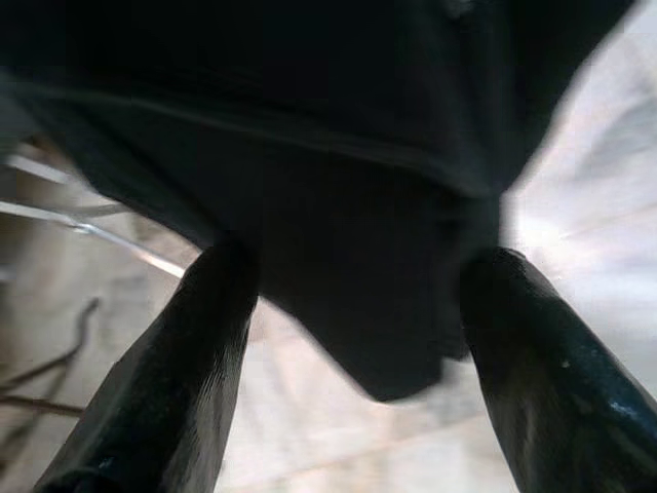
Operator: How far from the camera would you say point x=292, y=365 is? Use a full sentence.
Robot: From the lens, point x=292, y=365 is about 826 mm away.
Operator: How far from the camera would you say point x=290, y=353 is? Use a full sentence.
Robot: From the lens, point x=290, y=353 is about 833 mm away.
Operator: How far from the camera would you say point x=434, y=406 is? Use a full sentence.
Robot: From the lens, point x=434, y=406 is about 708 mm away.
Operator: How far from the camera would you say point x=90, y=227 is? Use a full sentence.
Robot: From the lens, point x=90, y=227 is about 775 mm away.
